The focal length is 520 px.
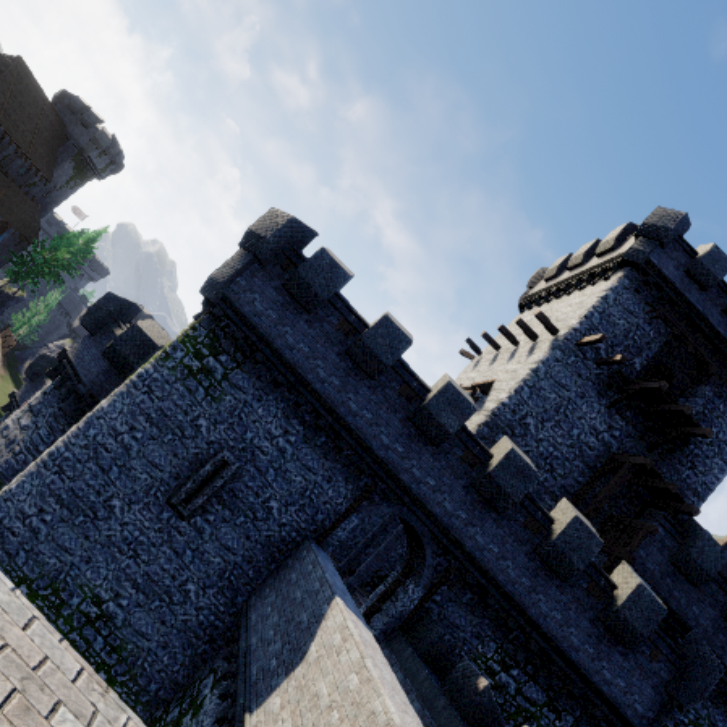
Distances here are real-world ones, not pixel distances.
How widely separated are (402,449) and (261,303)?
664 cm

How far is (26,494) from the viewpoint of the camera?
15.0 meters

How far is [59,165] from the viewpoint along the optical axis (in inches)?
2143

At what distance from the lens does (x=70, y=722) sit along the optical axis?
1.80 m

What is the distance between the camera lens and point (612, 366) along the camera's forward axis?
24919 mm

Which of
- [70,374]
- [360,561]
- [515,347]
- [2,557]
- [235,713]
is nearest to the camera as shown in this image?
[235,713]

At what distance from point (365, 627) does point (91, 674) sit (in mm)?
9539

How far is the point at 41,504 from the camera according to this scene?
1508 centimetres

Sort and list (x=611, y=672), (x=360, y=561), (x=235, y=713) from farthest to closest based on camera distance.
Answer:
(x=360, y=561) → (x=611, y=672) → (x=235, y=713)

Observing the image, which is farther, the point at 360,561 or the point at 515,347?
the point at 360,561

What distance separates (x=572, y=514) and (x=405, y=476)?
18.5 ft

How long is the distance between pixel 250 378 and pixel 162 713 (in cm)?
1017

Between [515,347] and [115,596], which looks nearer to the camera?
[115,596]

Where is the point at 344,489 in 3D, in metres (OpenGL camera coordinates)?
(-0.71, -4.16, -17.13)

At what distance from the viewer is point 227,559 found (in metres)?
16.1

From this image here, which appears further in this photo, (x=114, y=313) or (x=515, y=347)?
(x=515, y=347)

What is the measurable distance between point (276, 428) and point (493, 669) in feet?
34.8

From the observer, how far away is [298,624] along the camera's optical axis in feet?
36.9

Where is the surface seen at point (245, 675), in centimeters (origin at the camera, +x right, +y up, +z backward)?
(-259, -676, -1107)

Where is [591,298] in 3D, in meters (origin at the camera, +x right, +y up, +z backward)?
(10.71, 3.09, -25.87)

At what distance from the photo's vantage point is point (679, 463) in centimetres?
2508

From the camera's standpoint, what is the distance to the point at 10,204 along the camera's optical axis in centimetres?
4879

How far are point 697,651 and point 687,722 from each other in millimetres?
5804
